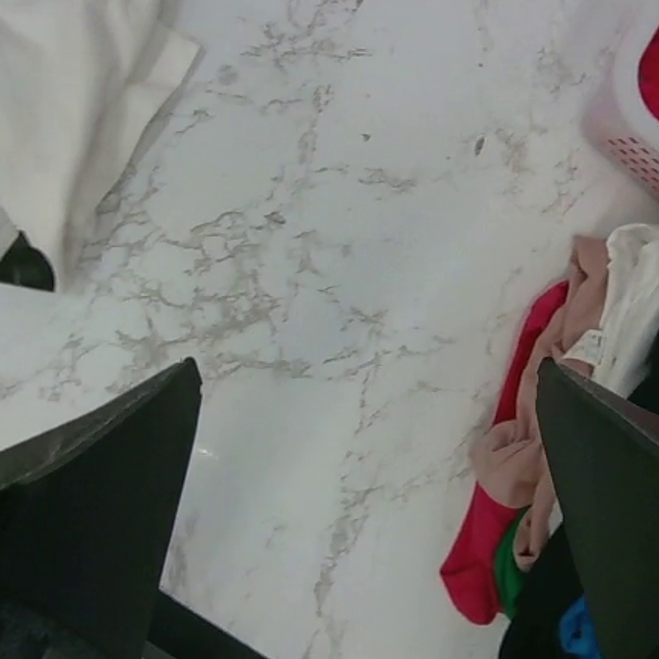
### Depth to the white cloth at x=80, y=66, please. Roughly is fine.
13 inches

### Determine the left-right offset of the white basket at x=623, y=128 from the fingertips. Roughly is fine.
Right by 6 inches

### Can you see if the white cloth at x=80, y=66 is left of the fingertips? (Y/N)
Y

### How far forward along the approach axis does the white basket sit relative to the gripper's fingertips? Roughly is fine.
9 inches

